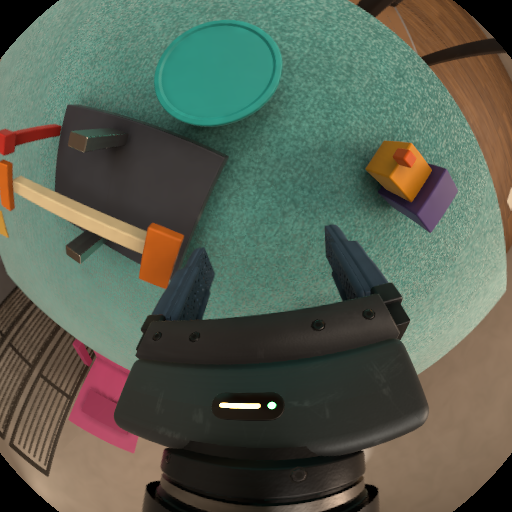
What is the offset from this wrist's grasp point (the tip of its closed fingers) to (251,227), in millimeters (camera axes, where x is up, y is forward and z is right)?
(31, 82, -13)

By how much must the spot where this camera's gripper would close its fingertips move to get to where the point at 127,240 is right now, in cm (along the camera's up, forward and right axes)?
(1.0, -0.7, -12.1)

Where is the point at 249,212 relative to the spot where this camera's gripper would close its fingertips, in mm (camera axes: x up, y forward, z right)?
(47, 72, -16)

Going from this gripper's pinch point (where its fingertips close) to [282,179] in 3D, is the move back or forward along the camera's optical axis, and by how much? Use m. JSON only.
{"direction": "forward", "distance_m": 0.049}

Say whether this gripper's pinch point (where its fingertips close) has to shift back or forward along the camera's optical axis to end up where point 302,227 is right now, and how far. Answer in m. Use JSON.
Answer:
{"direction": "forward", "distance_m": 0.079}

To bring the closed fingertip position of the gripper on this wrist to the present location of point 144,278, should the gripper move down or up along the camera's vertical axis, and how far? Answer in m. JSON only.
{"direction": "down", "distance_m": 0.024}

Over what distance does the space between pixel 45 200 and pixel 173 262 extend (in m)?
0.16

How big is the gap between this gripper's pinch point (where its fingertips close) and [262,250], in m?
0.10

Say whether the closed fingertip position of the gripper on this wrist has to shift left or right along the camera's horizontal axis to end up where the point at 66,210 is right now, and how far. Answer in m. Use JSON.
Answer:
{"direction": "left", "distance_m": 0.188}

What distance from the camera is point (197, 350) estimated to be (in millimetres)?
58

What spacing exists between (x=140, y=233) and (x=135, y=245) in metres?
0.01

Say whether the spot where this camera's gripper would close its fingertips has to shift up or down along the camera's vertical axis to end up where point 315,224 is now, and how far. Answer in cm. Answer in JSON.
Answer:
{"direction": "up", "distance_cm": 3.5}

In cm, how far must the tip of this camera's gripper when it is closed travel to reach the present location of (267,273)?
12.1

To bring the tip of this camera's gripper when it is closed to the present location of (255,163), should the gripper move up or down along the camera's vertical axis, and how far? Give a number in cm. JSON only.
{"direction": "up", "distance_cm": 9.6}

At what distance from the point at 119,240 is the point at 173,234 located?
5.9 cm

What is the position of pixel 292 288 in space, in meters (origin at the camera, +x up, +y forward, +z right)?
(-0.048, 0.284, 0.054)

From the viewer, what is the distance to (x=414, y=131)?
0.15m

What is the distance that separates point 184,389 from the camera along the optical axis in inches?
1.78

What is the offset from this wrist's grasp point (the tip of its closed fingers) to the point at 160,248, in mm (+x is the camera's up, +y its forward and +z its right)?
(2, -11, -84)

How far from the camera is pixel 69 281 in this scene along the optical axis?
0.32m
